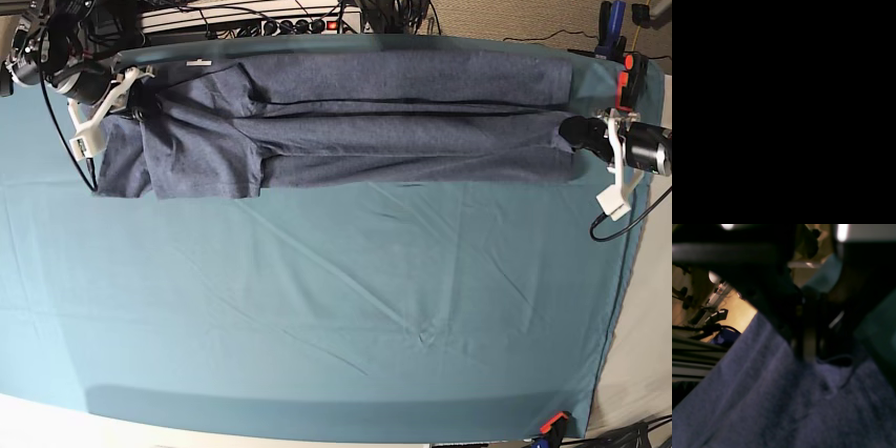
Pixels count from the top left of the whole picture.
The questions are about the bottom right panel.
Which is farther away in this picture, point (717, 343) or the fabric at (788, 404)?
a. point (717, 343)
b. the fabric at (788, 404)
a. point (717, 343)
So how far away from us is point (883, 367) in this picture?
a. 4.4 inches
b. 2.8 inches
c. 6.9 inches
a. 4.4 inches
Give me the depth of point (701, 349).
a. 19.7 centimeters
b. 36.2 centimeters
b. 36.2 centimeters
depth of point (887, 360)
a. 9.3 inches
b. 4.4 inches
b. 4.4 inches
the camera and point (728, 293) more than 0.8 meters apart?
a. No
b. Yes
b. Yes
